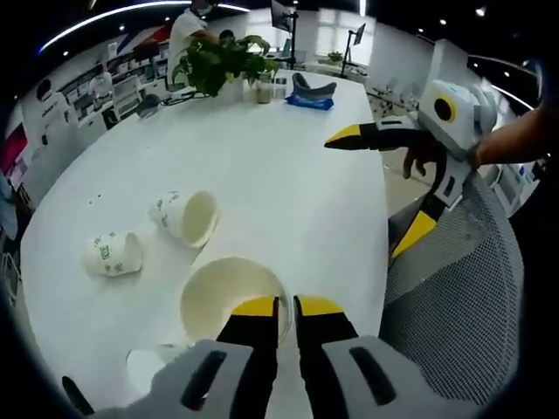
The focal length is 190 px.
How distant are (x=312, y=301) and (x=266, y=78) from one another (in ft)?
2.389

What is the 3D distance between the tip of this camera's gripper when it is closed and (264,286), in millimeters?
13

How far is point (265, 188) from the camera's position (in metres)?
0.319

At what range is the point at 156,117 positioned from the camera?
58.9 cm

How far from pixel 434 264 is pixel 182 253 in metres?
0.356

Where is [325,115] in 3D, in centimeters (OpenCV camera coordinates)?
(14.3, -32.4, 57.3)

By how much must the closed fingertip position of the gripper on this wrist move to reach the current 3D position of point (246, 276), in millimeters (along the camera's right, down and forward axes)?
(-25, -1, 3)

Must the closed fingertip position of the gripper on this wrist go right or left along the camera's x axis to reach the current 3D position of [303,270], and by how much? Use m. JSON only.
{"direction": "right", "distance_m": 0.027}

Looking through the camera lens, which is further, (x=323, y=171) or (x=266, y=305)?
(x=323, y=171)

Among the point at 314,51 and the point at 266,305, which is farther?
the point at 314,51

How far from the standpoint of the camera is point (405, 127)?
0.171 meters

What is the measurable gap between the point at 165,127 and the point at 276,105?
41.6cm

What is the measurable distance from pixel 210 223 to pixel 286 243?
114 mm

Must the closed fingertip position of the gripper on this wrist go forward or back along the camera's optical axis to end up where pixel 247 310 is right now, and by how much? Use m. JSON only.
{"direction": "back", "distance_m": 0.038}

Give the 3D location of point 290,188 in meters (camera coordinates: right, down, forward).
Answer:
(0.011, -0.035, 0.322)

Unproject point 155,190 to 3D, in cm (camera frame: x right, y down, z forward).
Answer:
(-25.6, -3.7, 30.6)

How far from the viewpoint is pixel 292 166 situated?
1.199 feet

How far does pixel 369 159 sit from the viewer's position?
0.408m

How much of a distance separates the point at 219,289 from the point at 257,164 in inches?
11.25

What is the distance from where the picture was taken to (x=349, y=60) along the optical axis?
6.451 feet

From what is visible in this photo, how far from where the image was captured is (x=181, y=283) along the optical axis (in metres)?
0.202

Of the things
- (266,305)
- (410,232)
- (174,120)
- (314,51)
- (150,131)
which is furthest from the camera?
(314,51)

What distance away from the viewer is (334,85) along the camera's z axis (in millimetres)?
554

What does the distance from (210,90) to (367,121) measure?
1.952 ft

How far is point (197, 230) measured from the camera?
0.746 ft

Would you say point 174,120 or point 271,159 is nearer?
point 271,159

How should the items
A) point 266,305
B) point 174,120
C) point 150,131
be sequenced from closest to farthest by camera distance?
point 266,305 < point 150,131 < point 174,120
